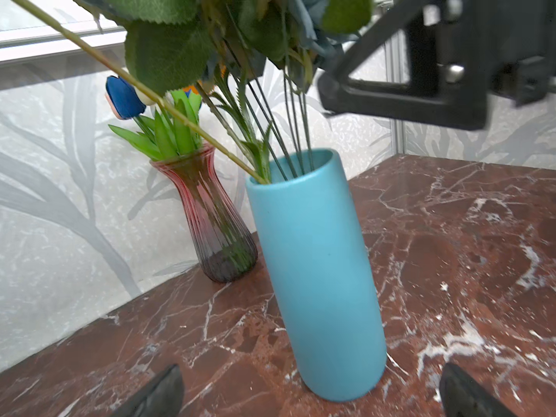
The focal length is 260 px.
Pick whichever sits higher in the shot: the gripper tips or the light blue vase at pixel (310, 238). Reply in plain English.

The light blue vase at pixel (310, 238) is higher in the shot.

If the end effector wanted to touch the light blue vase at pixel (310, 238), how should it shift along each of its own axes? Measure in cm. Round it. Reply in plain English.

0 cm right, 0 cm up and 10 cm forward in the gripper frame.

